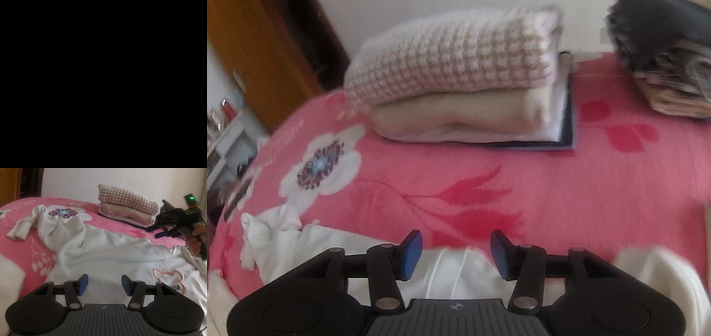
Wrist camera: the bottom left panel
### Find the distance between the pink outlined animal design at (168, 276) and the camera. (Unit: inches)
8.1 in.

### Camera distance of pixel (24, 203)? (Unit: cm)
43.9 cm.

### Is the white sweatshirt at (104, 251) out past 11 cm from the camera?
Yes.

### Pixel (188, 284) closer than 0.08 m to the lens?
No.

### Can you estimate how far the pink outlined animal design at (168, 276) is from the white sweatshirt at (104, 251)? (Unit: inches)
6.5 in.

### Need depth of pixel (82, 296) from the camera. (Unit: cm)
13.5 cm.

